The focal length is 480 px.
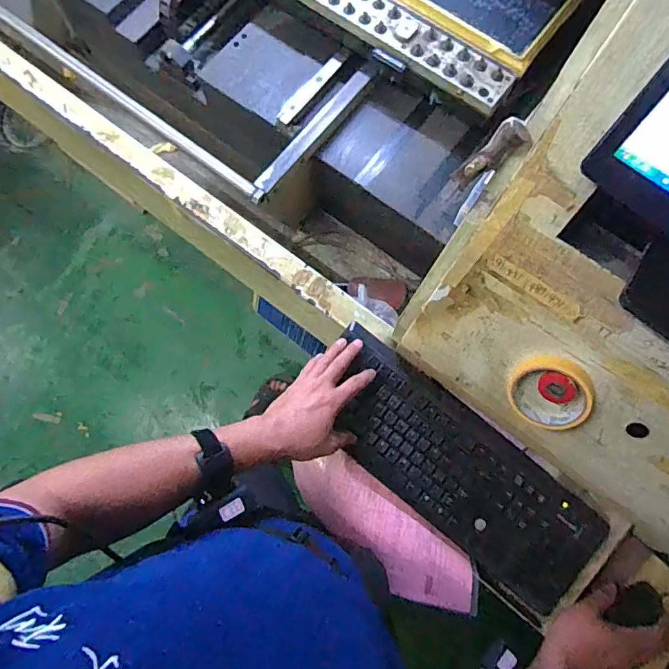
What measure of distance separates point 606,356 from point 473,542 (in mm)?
305

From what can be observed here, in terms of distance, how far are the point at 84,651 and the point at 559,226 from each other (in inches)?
19.60

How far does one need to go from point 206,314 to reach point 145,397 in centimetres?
35.1

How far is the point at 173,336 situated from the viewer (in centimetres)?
170.9

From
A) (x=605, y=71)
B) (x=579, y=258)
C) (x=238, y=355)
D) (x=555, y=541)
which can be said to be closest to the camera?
(x=605, y=71)

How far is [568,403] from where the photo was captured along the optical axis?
1.856 ft

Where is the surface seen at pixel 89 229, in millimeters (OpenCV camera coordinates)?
(-929, -397, 1836)

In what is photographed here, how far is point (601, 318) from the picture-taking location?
1.658 ft

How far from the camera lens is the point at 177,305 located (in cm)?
173.3

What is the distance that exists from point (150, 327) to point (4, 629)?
5.258 ft

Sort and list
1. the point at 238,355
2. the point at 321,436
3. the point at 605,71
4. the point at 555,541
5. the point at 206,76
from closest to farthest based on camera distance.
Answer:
the point at 605,71 → the point at 321,436 → the point at 555,541 → the point at 206,76 → the point at 238,355

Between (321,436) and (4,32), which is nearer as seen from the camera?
(321,436)

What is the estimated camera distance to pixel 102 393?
1.672m

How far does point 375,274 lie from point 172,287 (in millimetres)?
968

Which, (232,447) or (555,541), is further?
(555,541)

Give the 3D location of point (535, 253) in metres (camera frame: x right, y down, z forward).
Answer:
(0.210, -0.084, 0.506)

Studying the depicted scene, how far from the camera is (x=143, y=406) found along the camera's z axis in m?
1.646

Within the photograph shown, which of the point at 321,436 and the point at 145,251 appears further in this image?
the point at 145,251

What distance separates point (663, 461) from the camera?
1.787ft

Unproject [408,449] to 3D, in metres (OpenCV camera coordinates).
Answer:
(0.101, 0.158, 0.664)

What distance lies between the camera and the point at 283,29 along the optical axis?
983 mm

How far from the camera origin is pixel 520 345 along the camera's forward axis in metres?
0.567

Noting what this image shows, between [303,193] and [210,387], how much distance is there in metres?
0.821
